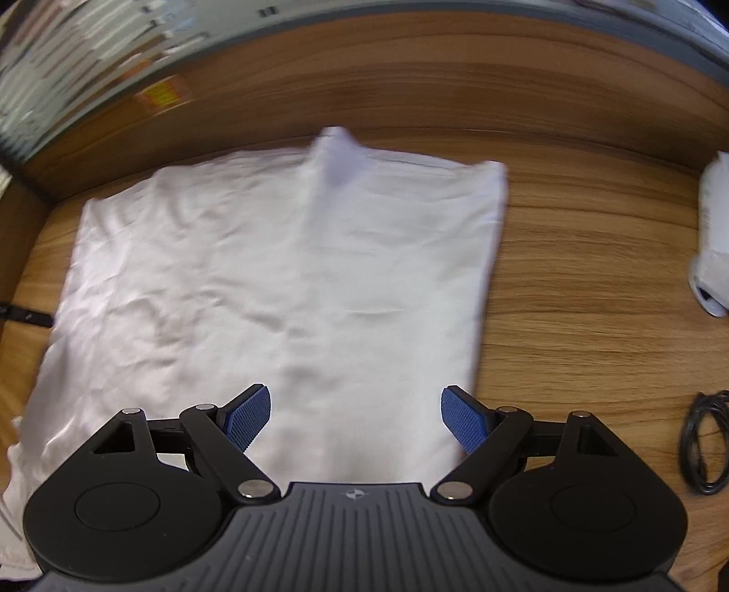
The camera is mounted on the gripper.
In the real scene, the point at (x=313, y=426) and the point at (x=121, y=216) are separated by thirty-eight centimetres, point to point.
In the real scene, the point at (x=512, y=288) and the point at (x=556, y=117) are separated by eighteen centimetres, point to point.
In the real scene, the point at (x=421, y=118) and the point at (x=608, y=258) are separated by twenty-one centimetres, point to point.
